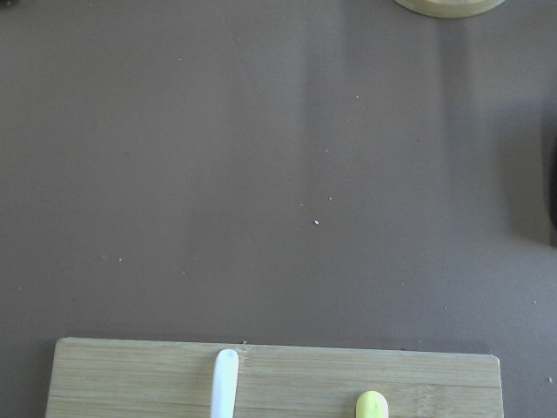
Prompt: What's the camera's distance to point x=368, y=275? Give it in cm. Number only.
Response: 32.3

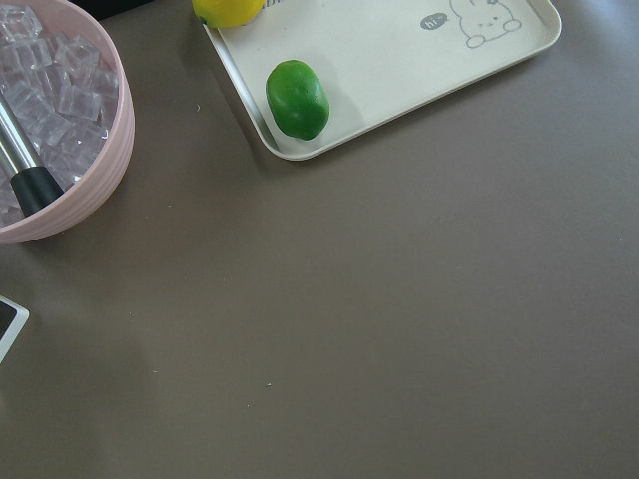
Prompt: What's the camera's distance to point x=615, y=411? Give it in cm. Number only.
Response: 35.3

